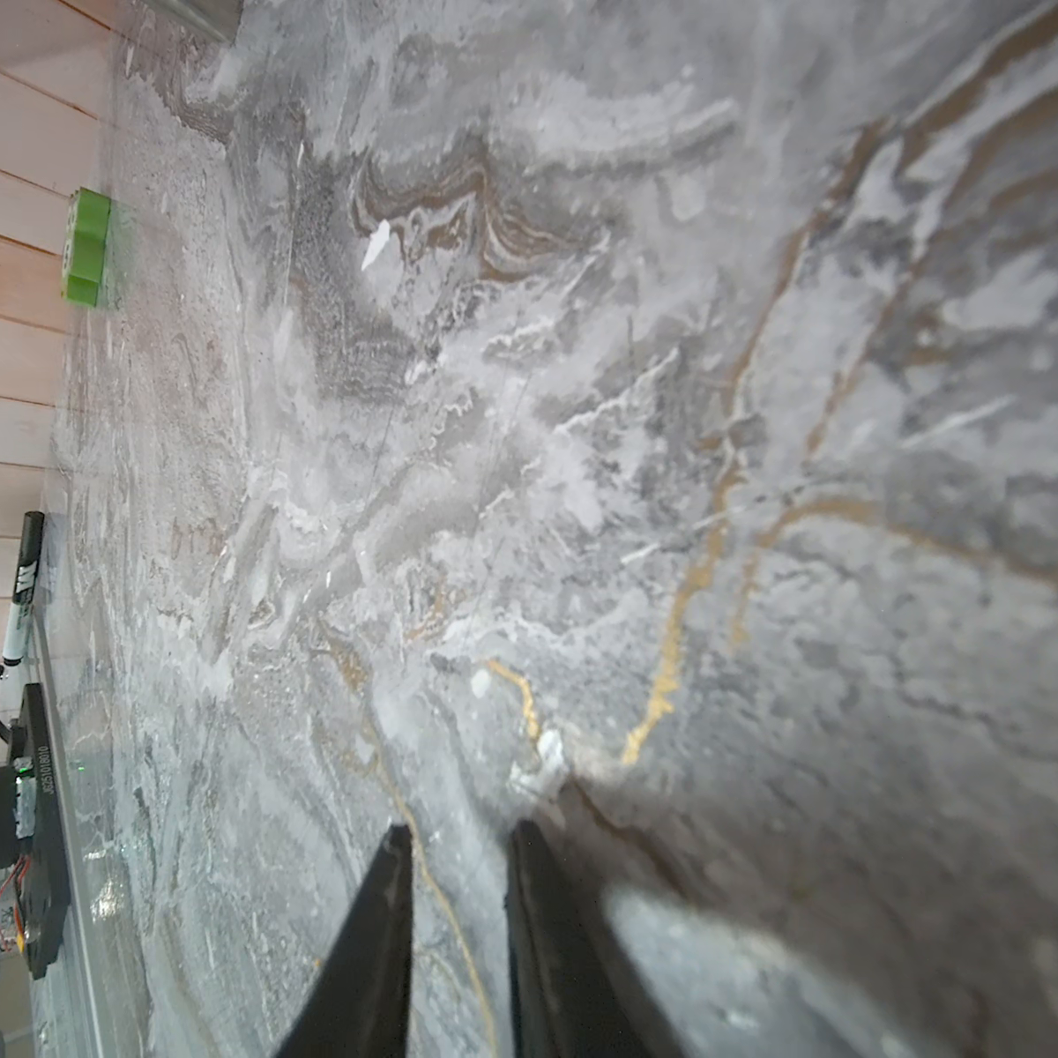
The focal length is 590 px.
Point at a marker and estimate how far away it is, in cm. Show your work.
Pixel: (34, 516)
Endpoints: (11, 666), (36, 511)
Span in pixels = √((36 - 11)² + (666 - 511)²) = 157 px
Actual span ≈ 14.5 cm
Depth = focal length · actual span / span in pixels = 590 · 14.5 / 157 = 54.5 cm
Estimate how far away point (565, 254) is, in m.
0.102
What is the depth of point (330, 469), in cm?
15.7
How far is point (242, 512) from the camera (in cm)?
19.8
